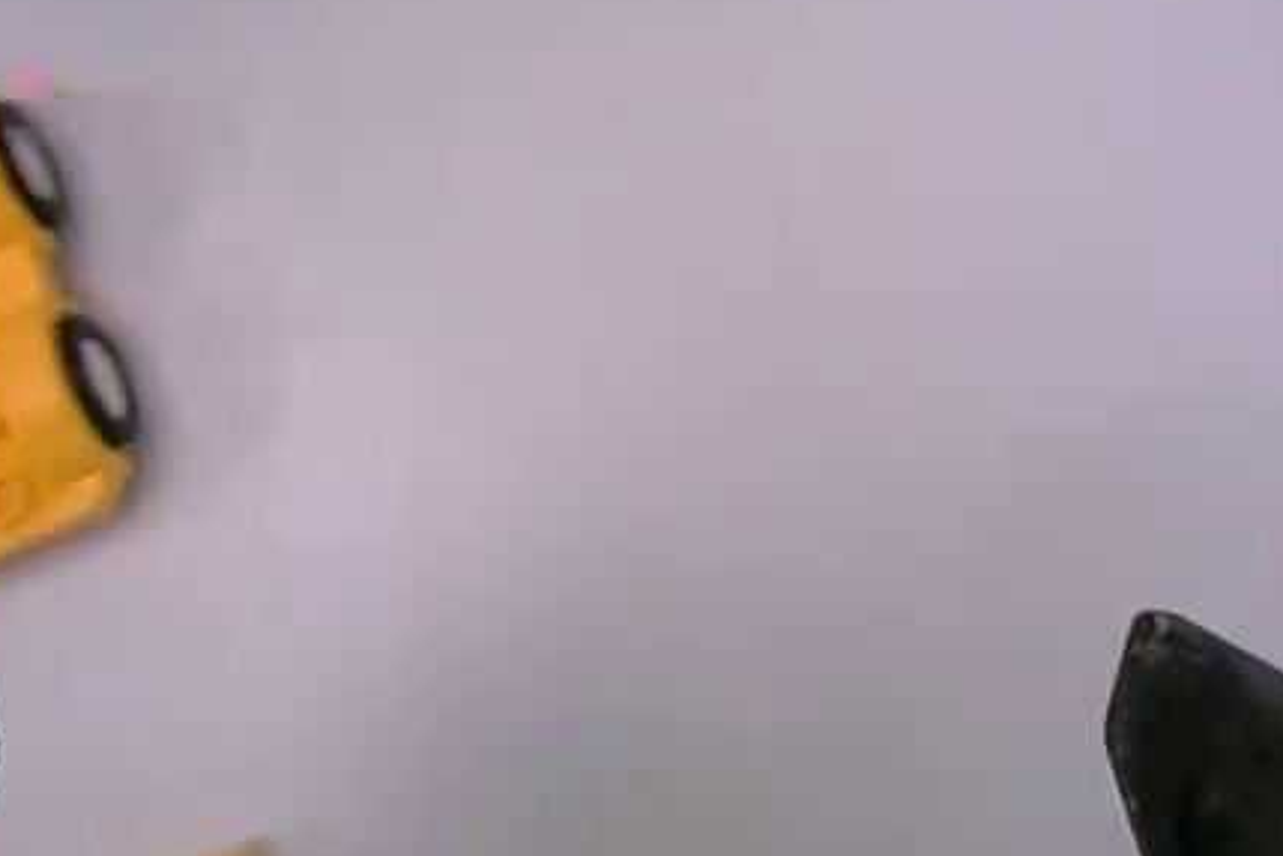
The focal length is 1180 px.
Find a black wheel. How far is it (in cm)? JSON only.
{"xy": [91, 360], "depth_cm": 22.4}
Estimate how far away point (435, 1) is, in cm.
25.6
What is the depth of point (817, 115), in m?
0.247
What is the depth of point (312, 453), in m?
0.229
